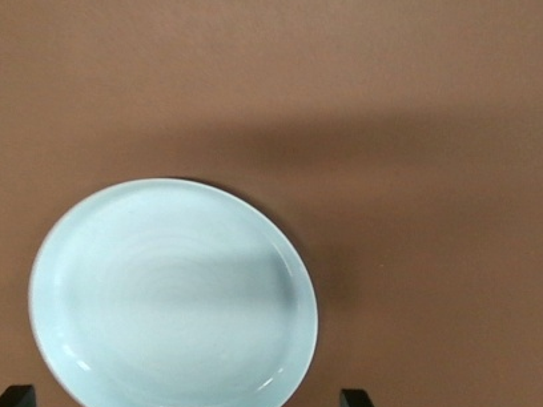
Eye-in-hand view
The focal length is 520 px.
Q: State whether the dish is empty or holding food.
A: Empty
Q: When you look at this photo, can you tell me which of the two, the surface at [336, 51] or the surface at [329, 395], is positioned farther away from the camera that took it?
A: the surface at [329, 395]
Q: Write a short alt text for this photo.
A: Pale blue plate on a brown surface
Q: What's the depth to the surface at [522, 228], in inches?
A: 12.4 in
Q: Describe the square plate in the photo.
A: The plate is round rather than square, with a smooth, pale blue, glossy surface.
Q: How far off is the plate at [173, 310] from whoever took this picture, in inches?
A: 13.1 in
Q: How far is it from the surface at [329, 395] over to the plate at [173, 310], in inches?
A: 4.8 in
